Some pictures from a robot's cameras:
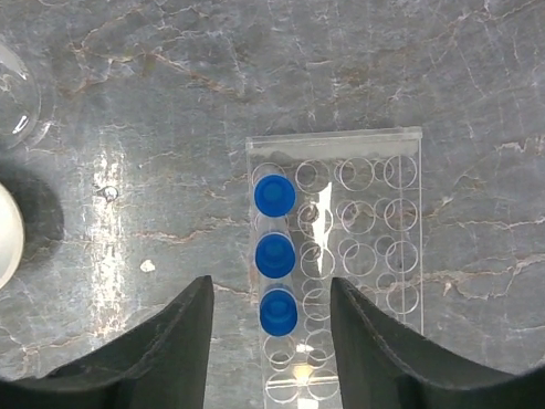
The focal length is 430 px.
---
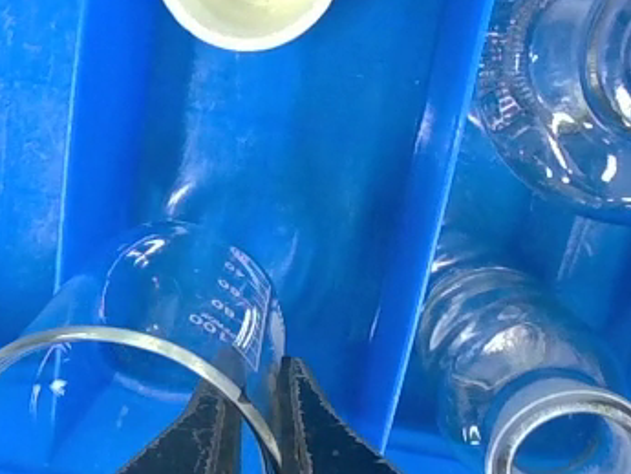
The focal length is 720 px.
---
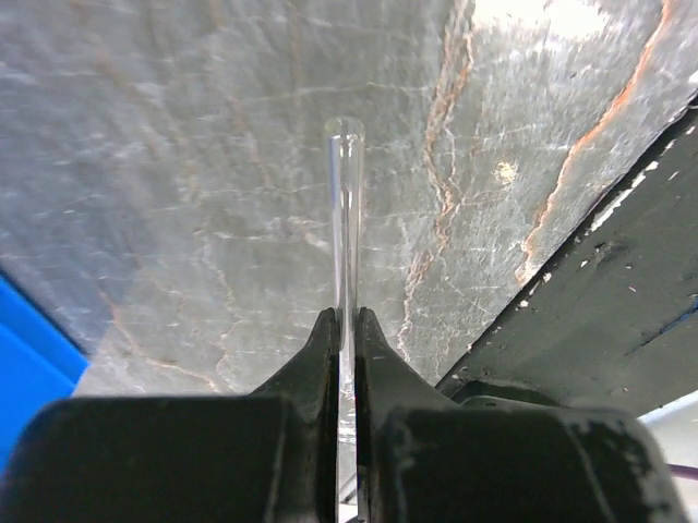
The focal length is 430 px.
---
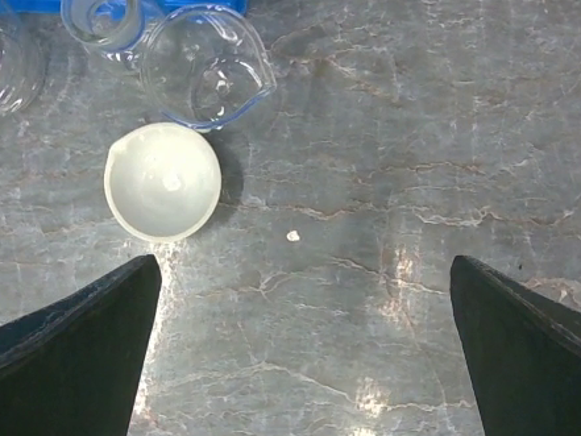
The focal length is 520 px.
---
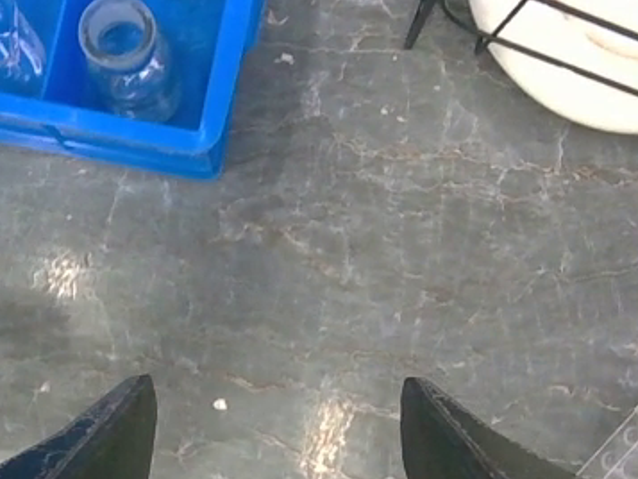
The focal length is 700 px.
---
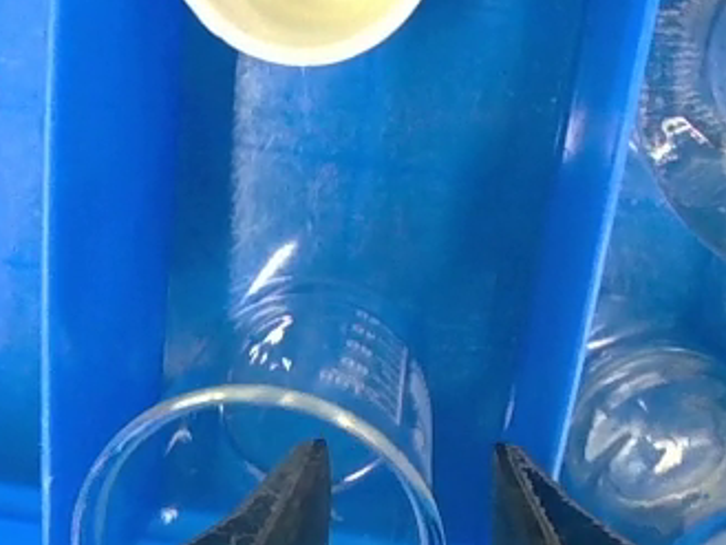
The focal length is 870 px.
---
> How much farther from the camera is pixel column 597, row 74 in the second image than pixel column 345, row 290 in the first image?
26 mm
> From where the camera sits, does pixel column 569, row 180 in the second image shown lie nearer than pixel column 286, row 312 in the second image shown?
Yes
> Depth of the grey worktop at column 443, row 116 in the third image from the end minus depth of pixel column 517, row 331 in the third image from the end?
189 mm
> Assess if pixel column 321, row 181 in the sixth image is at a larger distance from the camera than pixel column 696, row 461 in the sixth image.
Yes
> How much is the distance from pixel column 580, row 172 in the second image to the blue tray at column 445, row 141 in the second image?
31 mm
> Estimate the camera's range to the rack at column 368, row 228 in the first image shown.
221 mm
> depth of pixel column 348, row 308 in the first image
113 mm
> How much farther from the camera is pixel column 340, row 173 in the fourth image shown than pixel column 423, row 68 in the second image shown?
88 mm
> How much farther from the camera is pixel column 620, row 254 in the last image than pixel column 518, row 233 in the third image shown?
39 mm
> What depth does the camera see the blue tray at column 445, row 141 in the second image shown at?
166 mm
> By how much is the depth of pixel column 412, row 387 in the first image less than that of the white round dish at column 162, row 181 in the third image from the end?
230 mm
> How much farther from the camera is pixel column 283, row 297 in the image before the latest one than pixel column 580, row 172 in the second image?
232 mm
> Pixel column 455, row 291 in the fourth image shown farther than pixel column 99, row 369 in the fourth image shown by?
34 mm
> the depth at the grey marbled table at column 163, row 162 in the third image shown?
139 mm
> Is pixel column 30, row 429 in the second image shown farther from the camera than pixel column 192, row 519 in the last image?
No
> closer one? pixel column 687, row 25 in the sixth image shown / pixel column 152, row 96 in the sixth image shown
Pixel column 687, row 25 in the sixth image shown
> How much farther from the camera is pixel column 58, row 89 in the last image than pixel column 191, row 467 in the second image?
45 mm
